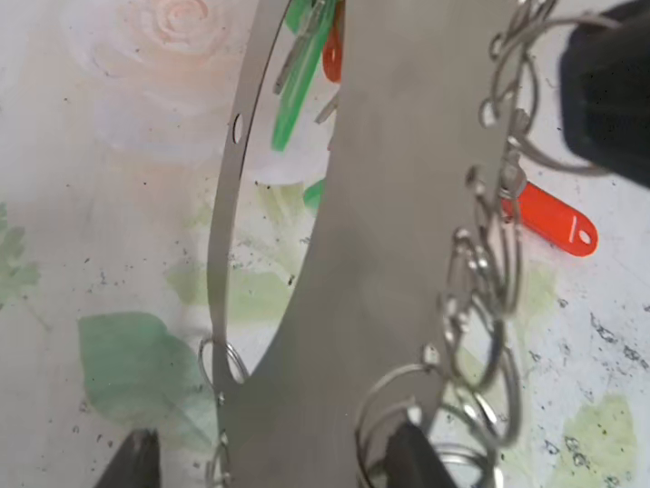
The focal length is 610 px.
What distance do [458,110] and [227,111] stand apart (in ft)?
0.51

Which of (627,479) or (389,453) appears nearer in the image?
(389,453)

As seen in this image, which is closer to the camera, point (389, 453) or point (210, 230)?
point (389, 453)

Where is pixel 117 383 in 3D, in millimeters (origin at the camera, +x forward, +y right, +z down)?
(192, -64, 38)

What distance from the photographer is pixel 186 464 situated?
19.5cm

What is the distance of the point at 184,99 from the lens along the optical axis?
226 mm

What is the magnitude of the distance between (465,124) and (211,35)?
0.570 feet

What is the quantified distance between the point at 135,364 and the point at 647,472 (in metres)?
0.21

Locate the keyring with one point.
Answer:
(378, 175)

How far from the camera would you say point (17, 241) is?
0.617 feet

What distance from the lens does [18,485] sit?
0.573 feet

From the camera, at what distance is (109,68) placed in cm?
21.6

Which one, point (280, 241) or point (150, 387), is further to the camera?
point (280, 241)

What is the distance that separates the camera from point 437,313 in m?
0.10

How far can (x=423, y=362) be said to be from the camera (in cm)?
9.9

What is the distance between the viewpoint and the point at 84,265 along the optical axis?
0.642 feet

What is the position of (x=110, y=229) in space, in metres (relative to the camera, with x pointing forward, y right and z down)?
(0.202, -0.072, -0.006)
